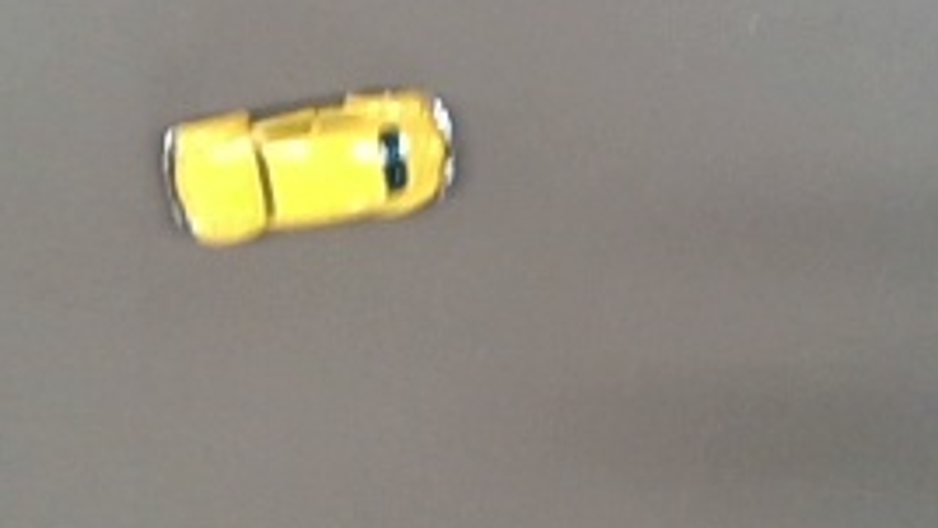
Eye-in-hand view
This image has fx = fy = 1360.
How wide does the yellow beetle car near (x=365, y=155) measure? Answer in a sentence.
The breadth of the yellow beetle car near (x=365, y=155) is about 4.6 cm.
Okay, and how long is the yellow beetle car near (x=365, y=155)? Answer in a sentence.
Judging from the image, the yellow beetle car near (x=365, y=155) is about 11.2 cm long.
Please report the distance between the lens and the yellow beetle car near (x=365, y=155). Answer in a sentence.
The camera sees the yellow beetle car near (x=365, y=155) at a depth of 51.2 cm.
